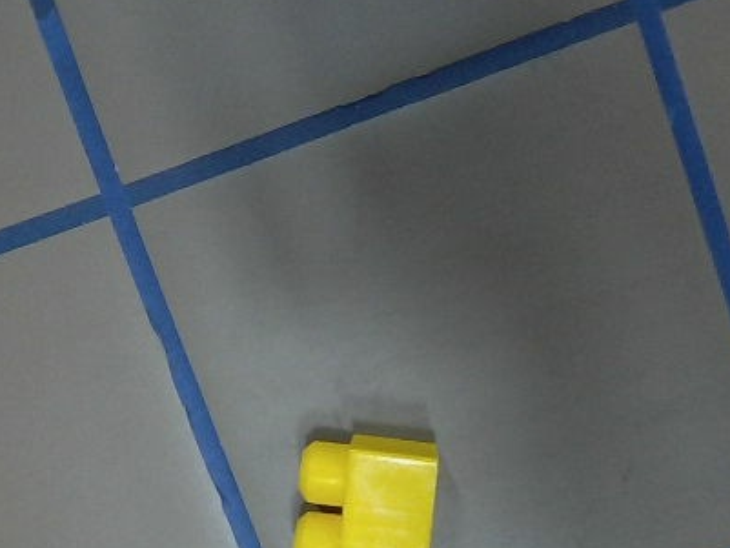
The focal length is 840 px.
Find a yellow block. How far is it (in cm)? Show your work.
Position in the image: (370, 543)
Edge pixels: (309, 511), (432, 523)
Span in the image = sqrt((432 - 309)^2 + (523 - 511)^2) = 124 px
True span ≈ 5.4 cm
Distance from the camera = focal length * true span / span in the image = 840 * 5.4 / 124 = 36.6 cm
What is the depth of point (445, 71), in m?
0.337
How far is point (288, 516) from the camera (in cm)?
36.3
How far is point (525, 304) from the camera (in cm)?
34.8
